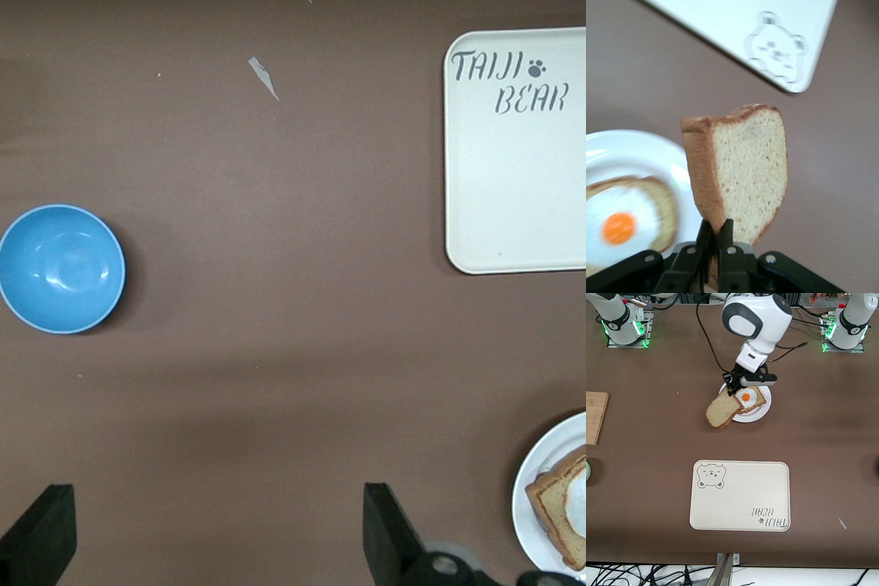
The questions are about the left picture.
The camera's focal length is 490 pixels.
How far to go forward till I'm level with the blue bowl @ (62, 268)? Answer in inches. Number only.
15.2
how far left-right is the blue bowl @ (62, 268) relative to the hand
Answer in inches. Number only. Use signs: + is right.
-7.9
